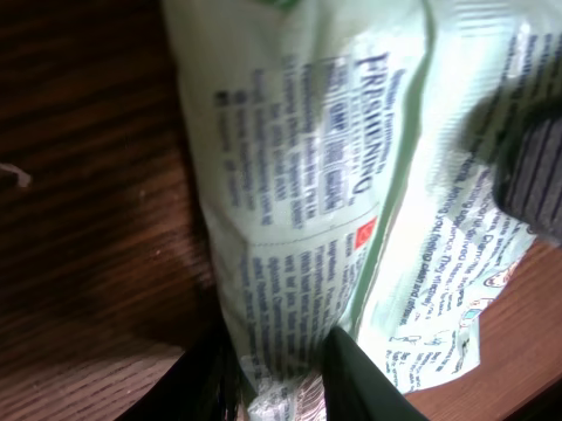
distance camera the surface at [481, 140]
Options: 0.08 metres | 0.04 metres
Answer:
0.08 metres
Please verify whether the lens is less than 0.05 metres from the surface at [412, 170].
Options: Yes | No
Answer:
No
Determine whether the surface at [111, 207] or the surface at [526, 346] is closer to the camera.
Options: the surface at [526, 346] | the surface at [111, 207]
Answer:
the surface at [111, 207]
